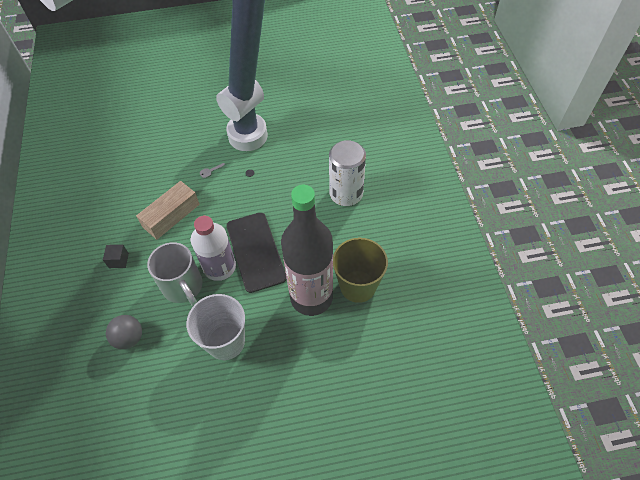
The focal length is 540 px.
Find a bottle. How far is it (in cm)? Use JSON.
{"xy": [308, 256], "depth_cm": 76.6}
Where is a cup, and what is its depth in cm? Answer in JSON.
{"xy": [218, 326], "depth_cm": 91.8}
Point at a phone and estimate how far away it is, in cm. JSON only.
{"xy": [256, 252], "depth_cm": 99.1}
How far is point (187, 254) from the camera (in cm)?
93.3
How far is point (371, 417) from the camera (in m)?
0.84
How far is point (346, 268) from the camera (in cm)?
95.3
